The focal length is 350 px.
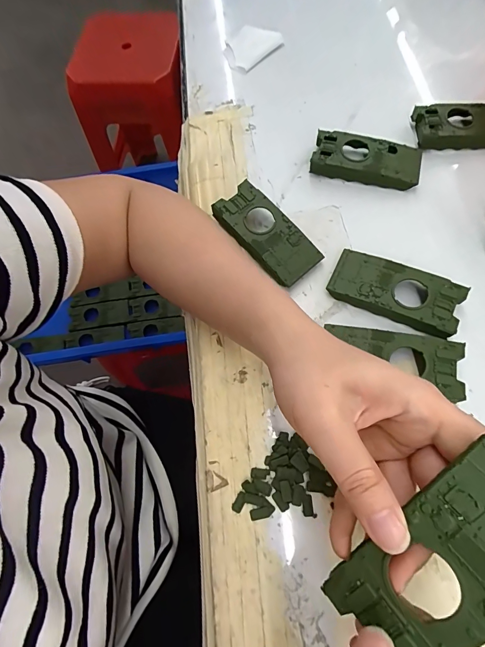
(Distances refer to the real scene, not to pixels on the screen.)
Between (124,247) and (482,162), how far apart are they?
359 millimetres

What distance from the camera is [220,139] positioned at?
1.248ft

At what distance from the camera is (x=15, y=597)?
0.189 metres

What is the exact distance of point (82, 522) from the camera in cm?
24.1

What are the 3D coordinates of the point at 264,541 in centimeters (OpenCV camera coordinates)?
(1.5, 15.5, 24.5)

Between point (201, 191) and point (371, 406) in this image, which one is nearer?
point (371, 406)

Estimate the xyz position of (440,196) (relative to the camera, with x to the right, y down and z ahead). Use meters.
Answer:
(0.194, -0.125, 0.338)

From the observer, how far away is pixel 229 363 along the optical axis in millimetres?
292

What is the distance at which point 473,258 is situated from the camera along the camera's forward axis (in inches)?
12.24

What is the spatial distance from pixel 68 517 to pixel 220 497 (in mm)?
103

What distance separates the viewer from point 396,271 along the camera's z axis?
29.4 cm

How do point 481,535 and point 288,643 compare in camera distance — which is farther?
point 288,643

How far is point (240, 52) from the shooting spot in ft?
1.406

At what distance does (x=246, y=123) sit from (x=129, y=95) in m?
0.670

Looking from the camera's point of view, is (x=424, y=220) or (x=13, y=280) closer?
(x=13, y=280)

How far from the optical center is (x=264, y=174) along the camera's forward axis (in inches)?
14.43

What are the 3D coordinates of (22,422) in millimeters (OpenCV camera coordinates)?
(-138, 62, 217)

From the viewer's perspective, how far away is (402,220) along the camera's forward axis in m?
0.331

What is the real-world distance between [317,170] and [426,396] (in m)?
0.270

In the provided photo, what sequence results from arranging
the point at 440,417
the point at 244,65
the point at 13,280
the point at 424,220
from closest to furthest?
the point at 440,417
the point at 13,280
the point at 424,220
the point at 244,65

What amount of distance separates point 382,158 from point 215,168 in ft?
0.548

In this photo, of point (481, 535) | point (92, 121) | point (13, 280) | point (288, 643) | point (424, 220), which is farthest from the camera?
point (92, 121)

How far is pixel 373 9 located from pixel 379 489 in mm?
593
